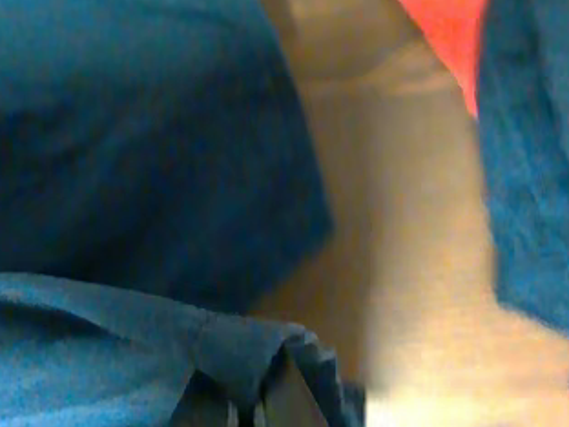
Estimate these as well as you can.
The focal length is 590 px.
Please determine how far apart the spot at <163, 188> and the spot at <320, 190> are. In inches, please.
Just about 3.6 in.
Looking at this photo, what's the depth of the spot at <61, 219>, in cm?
About 34.8 cm.
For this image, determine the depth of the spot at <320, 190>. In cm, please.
The spot at <320, 190> sits about 34.0 cm away.
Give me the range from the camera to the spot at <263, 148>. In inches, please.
Somewhere near 13.5 in.
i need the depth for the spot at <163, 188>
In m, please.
It's roughly 0.347 m from the lens.
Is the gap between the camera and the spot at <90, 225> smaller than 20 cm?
No
